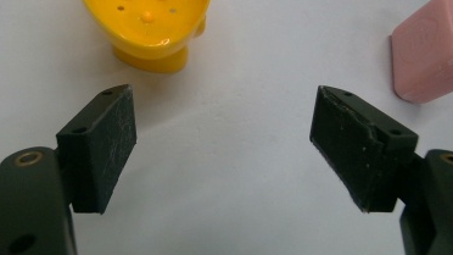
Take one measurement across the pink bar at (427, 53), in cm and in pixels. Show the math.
Actual size ~ 7.9 cm
Endpoints: (427, 3), (427, 101)
Apparent size = 101 - 3 = 98 px
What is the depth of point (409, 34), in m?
0.213
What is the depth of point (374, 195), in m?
0.076
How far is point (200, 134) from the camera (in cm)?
15.9
